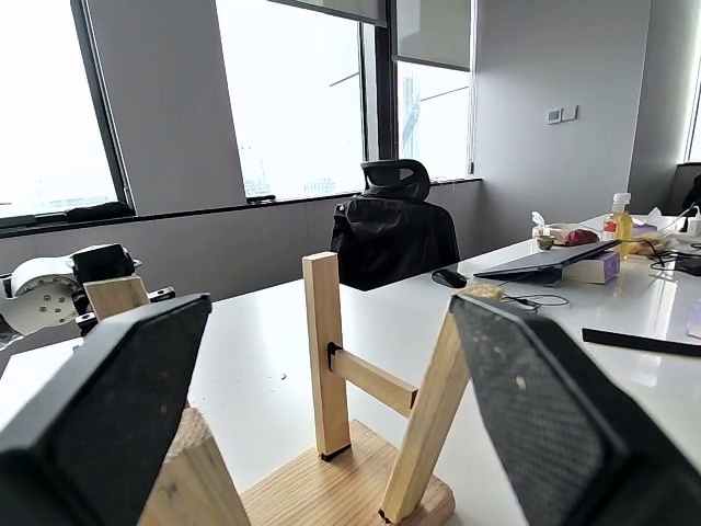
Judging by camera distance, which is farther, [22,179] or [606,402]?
[22,179]

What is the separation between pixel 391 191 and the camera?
3.672 feet

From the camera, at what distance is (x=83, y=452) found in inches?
2.15

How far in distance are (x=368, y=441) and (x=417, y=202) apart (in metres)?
0.823

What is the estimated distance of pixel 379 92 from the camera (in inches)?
75.47

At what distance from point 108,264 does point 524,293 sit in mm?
827

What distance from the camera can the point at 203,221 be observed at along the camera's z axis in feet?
4.628

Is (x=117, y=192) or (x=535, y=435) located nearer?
(x=535, y=435)

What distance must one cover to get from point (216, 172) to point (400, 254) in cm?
89.3

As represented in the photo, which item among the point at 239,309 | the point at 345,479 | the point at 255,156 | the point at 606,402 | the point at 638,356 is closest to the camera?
the point at 606,402

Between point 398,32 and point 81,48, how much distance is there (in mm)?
1546

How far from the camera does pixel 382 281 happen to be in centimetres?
114.2

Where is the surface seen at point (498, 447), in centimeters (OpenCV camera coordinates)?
(3.8, 3.9, 7.9)

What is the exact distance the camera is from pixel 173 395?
0.264 feet

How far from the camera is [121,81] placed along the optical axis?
1199 mm

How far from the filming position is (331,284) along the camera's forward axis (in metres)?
0.319

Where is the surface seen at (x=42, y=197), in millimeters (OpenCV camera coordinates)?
(-1120, -322, 1246)

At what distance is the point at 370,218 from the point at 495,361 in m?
1.060

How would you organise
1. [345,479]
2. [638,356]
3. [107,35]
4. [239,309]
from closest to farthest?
[345,479] < [638,356] < [239,309] < [107,35]

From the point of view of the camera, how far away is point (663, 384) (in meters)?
0.453

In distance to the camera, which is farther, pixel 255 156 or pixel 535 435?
pixel 255 156

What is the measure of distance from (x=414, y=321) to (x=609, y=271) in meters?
0.538

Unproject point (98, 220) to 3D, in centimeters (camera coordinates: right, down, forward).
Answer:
(-89.5, -23.1, 123.7)
